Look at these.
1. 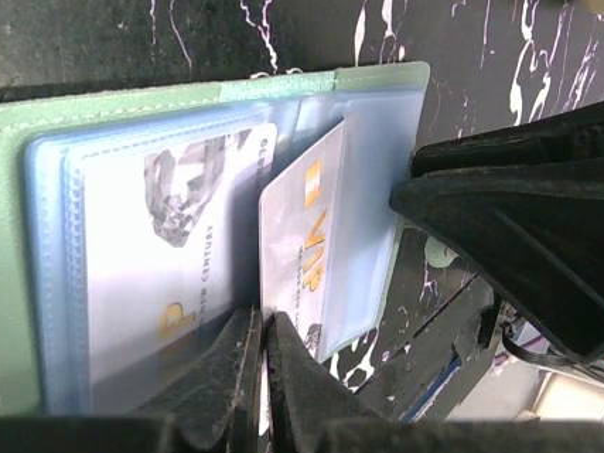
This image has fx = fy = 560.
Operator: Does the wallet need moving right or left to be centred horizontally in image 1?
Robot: Right.
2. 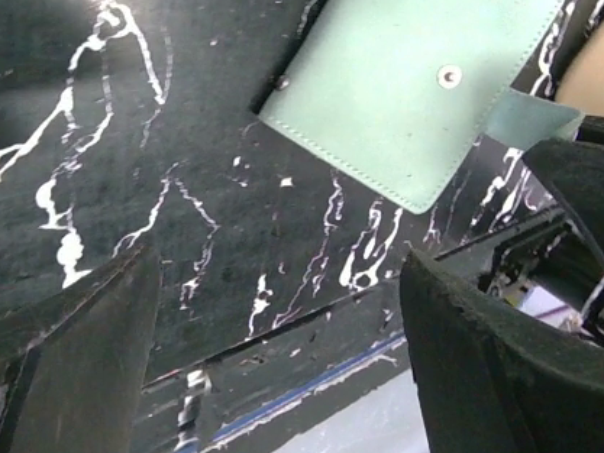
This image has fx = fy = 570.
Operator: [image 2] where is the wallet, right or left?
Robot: Right.
